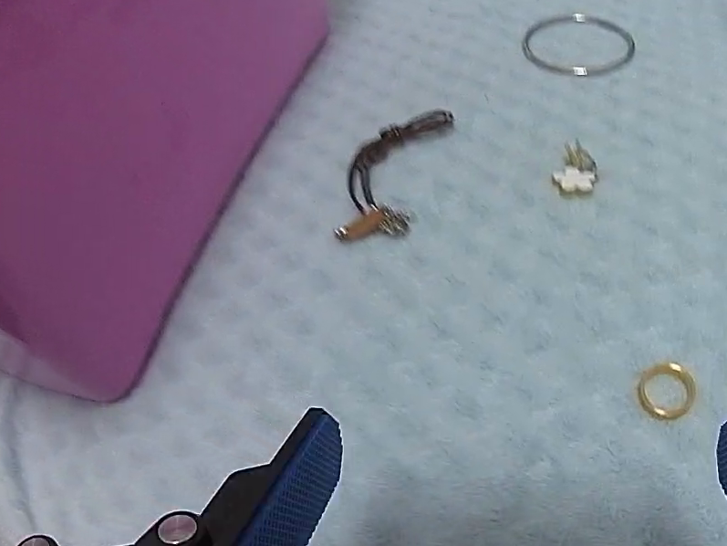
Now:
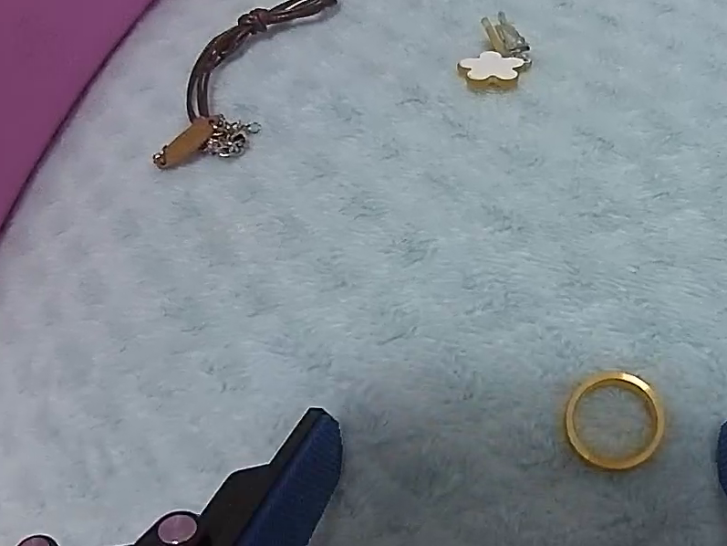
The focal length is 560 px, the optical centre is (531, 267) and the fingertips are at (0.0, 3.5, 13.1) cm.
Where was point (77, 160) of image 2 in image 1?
[253, 231]
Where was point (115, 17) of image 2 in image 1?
[254, 118]
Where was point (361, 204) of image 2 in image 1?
[499, 269]
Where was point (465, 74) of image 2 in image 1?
[558, 184]
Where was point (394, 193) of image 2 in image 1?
[520, 262]
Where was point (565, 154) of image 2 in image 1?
[627, 237]
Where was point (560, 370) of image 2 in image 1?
[633, 365]
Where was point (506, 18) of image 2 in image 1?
[580, 144]
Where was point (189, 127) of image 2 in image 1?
[361, 213]
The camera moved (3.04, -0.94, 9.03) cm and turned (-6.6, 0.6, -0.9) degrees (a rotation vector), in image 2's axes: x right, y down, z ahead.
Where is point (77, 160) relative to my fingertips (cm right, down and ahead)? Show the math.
Same point in image 1: (253, 231)
Lens distortion: too large to triangulate
Estimated depth ≈ 15.5 cm
Right of the camera ≈ -16.9 cm
Down from the camera ≈ -4.0 cm
Offset = (right, down, depth) − fingertips = (-16.9, -4.0, 15.5) − (0.0, 3.5, 13.1) = (-16.9, -7.5, 2.4) cm
Would closing now pinch that exact spot? no
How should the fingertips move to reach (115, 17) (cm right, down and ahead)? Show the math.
Same point in image 1: (254, 118)
Lens distortion: too large to triangulate
Estimated depth ≈ 17.9 cm
Right of the camera ≈ -18.5 cm
Down from the camera ≈ -11.1 cm
Offset = (right, down, depth) − fingertips = (-18.5, -11.1, 17.9) − (0.0, 3.5, 13.1) = (-18.5, -14.6, 4.8) cm
Would closing now pinch that exact spot? no
